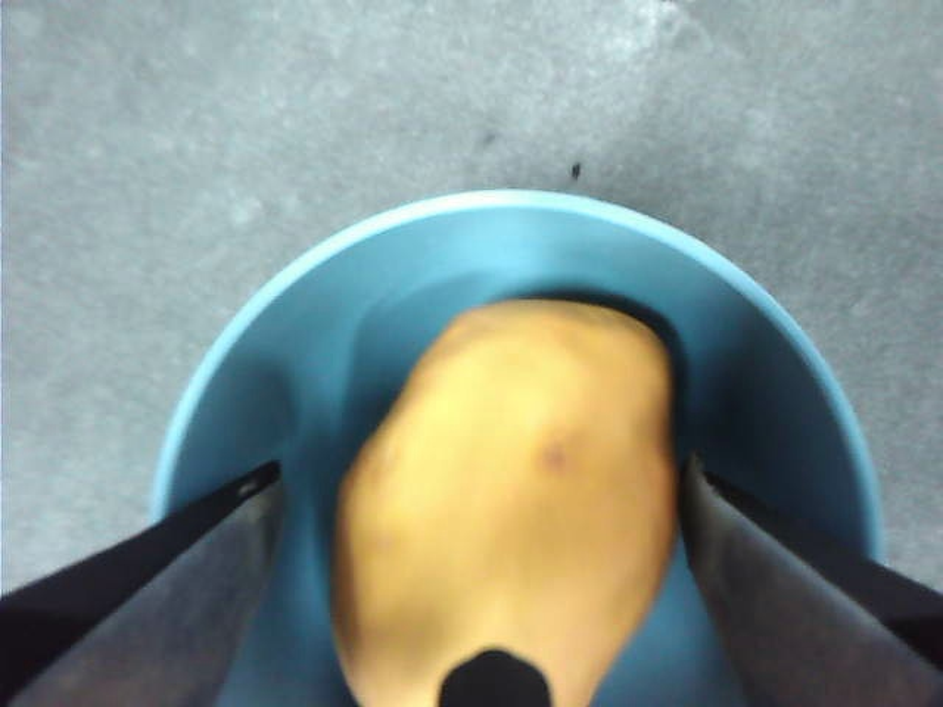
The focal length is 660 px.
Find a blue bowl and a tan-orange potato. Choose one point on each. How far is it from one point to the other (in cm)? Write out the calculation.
Blue bowl: at (296, 340), depth ~ 12.9 cm
Tan-orange potato: at (507, 501), depth ~ 10.8 cm
Difference across the image ~ 4.8 cm
Depth difference = 12.9 - 10.8 = 2.1 cm
Distance = sqrt(difference across the image**2 + depth difference**2) = sqrt(4.8**2 + 2.1**2) = 5.2 cm
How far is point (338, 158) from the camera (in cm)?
17.7
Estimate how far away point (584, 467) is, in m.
0.110
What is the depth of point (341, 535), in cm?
12.1
